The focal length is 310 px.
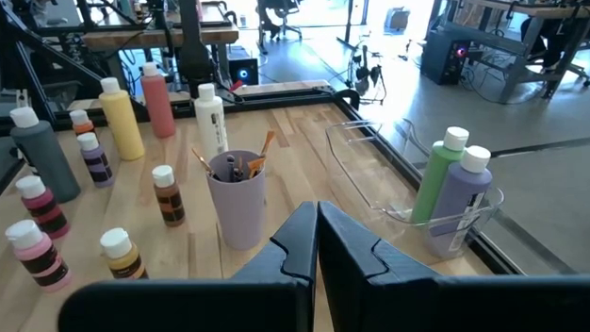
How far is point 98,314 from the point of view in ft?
0.114

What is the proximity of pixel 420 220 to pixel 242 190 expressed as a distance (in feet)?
0.925

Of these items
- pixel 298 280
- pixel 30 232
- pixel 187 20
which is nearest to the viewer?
pixel 298 280

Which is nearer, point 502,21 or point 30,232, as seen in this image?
point 30,232

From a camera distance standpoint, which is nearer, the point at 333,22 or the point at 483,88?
the point at 483,88

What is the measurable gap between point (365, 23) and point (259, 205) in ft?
17.032

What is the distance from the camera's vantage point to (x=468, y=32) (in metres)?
3.026

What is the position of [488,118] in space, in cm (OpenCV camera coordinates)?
(168.8, -41.4, 265.2)

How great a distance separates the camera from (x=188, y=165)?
2.010 feet

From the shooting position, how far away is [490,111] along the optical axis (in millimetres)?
2757

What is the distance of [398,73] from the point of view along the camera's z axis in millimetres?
3511

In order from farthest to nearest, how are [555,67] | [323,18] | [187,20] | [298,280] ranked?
1. [323,18]
2. [555,67]
3. [187,20]
4. [298,280]

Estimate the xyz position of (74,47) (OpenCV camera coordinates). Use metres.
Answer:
(-1.116, -0.599, 1.523)

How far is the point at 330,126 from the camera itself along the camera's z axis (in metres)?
0.761

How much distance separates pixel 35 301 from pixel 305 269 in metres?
0.465

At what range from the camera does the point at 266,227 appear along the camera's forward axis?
1.579 feet

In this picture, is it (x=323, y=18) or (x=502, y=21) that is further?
(x=323, y=18)

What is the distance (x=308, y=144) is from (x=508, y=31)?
3350mm

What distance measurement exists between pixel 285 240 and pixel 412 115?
111.01 inches

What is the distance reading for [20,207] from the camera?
19.78 inches

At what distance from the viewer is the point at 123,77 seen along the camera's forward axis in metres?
1.627

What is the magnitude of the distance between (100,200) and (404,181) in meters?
0.551

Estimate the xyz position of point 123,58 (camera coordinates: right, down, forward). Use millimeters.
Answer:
(-951, -600, 1678)
